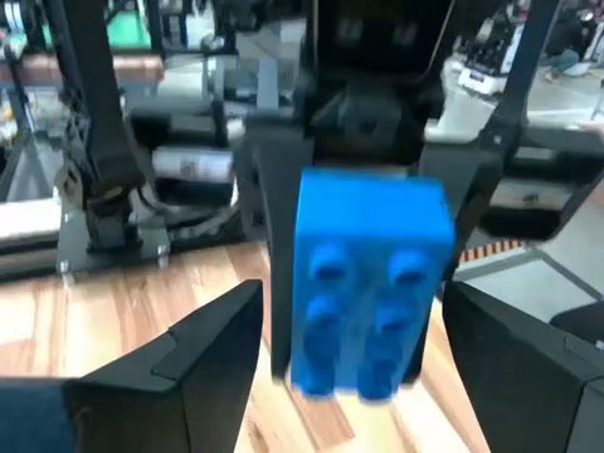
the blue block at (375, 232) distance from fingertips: 0.032 m
